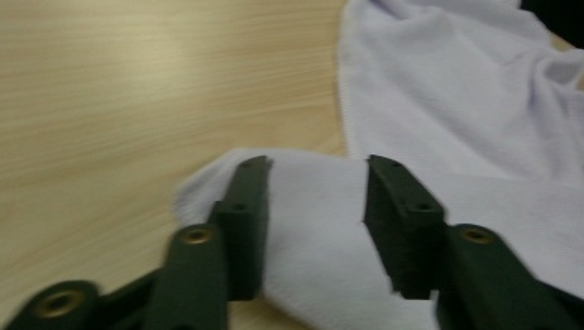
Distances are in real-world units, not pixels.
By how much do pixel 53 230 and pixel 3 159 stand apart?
1.69 inches

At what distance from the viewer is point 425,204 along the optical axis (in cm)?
7.8

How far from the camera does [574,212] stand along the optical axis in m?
0.24

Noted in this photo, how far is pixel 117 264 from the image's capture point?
0.13m

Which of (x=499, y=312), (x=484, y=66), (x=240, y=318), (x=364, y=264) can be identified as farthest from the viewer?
(x=484, y=66)

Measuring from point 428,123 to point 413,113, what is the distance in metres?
0.01

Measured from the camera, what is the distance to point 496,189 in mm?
234

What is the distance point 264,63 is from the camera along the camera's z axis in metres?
0.24

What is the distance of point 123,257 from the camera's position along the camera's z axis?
13.2 centimetres

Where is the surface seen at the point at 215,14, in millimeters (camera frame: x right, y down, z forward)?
(-63, -124, 265)

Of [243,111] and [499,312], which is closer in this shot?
[499,312]

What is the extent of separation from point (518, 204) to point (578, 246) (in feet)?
0.15

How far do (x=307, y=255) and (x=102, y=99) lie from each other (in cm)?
13.8

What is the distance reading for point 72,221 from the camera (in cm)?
13.4

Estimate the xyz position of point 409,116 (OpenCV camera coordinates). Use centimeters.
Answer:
(9.3, -3.9, 26.0)

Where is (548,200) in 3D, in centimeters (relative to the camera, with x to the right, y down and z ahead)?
(19.0, 2.6, 24.3)

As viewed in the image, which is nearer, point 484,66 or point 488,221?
point 488,221

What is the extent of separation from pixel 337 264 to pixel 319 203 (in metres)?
0.04

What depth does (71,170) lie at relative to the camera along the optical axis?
14.7 centimetres

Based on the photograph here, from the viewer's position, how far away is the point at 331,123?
0.741 ft

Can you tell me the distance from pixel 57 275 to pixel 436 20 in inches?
15.16

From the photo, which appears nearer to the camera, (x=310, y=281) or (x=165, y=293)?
(x=165, y=293)

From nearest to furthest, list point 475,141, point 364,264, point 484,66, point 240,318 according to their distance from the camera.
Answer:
1. point 240,318
2. point 364,264
3. point 475,141
4. point 484,66
